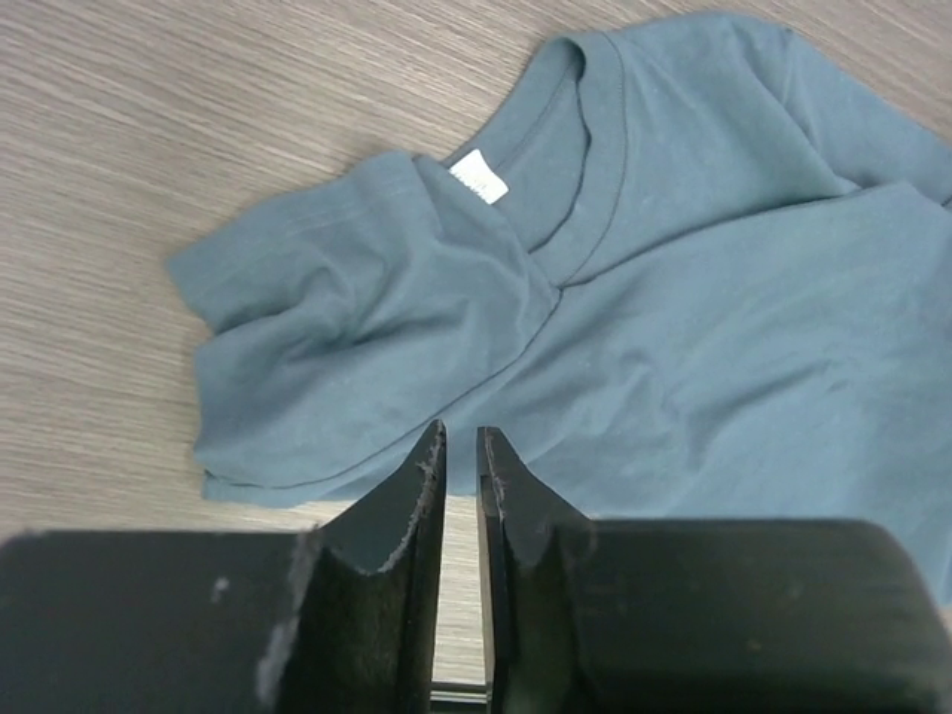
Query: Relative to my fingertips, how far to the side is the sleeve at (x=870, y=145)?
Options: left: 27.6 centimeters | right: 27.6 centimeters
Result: right: 27.6 centimeters
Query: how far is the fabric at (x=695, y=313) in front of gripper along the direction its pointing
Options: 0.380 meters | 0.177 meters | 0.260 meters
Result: 0.177 meters
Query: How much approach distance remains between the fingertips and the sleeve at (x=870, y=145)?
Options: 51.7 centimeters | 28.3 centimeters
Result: 28.3 centimeters
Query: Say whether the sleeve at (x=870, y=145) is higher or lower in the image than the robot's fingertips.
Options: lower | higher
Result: higher
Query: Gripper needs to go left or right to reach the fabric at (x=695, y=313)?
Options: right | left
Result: right
